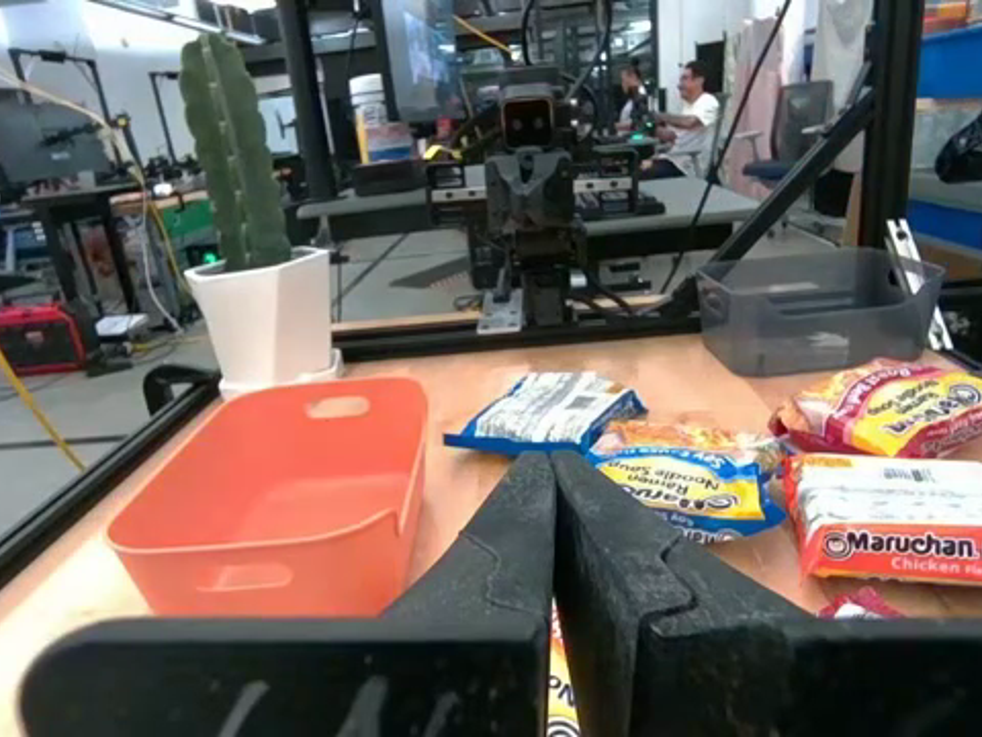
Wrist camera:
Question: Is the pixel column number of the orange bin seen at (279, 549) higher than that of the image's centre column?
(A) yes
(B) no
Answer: B

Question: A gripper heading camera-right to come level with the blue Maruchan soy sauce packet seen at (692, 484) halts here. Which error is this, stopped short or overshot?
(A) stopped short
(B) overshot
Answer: A

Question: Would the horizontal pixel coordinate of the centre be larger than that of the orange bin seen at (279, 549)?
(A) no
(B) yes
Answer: B

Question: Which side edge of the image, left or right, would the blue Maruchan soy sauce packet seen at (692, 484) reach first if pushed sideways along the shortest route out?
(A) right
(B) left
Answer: A

